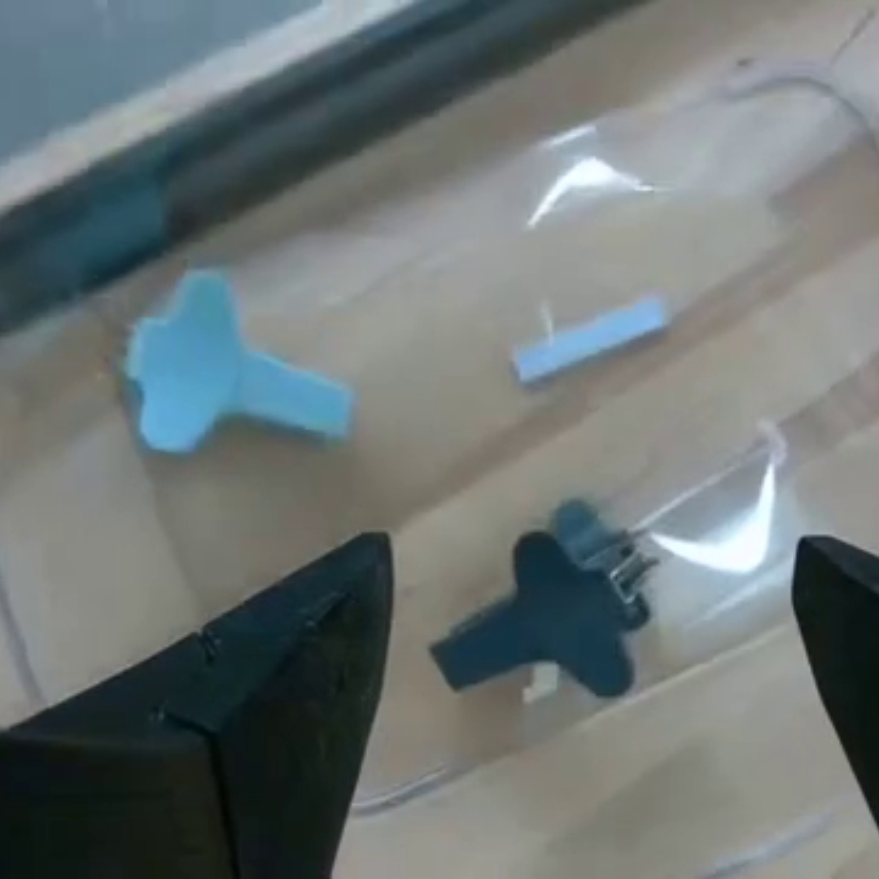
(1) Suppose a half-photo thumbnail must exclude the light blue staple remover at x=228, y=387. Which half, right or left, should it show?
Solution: right
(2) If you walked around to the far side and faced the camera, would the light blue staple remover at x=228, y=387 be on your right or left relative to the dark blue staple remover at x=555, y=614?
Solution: right
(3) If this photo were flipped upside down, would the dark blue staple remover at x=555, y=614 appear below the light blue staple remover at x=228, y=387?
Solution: no
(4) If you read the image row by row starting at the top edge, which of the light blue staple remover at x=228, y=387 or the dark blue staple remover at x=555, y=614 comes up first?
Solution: the light blue staple remover
